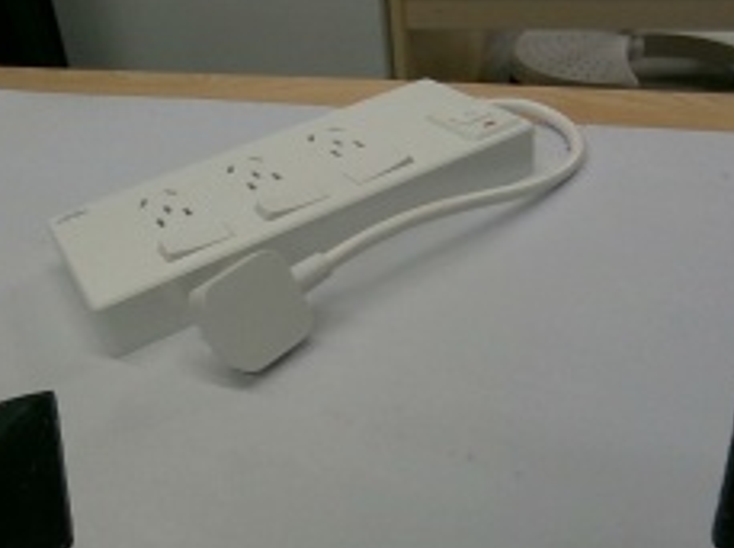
Side to side, the width of the plug at (248,306) is about 1.5 in.
Of the plug at (248,306) and the power strip, the one with the larger depth is the power strip.
